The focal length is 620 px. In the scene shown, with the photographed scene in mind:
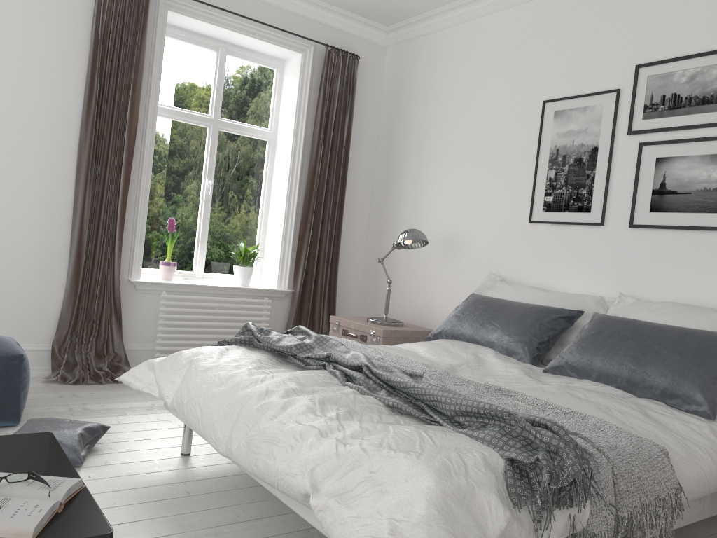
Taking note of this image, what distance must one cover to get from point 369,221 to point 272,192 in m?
0.90

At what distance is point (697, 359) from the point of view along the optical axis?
2626mm

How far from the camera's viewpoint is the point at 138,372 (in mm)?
2963

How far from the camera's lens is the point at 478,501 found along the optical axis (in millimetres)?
1546

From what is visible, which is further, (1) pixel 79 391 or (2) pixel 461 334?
(1) pixel 79 391

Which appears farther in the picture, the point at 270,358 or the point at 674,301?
the point at 674,301

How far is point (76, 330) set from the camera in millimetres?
4148

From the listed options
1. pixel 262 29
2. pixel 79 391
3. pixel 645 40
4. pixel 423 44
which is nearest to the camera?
pixel 645 40

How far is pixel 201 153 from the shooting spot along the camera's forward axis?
4.99 m

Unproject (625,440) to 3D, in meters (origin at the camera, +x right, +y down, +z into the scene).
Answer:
(0.82, 0.53, 1.91)

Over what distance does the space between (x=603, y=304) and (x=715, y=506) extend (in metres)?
1.38

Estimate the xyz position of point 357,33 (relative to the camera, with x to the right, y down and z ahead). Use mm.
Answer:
(-9, -2018, 5318)

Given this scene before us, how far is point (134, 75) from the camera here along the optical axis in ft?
13.8

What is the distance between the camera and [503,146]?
172 inches

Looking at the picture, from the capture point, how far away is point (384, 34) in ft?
17.9

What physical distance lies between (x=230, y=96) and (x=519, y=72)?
231cm

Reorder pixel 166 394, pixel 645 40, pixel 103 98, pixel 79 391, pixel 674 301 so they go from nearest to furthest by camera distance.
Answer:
pixel 166 394 < pixel 674 301 < pixel 645 40 < pixel 79 391 < pixel 103 98

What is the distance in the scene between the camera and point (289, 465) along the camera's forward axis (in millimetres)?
1821

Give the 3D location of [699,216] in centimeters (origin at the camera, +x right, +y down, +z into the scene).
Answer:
(178, -27, 324)

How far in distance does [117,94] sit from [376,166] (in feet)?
7.39

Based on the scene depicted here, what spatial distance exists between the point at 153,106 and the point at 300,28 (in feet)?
4.59

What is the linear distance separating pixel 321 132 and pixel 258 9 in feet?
3.43

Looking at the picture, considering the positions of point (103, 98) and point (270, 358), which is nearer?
point (270, 358)
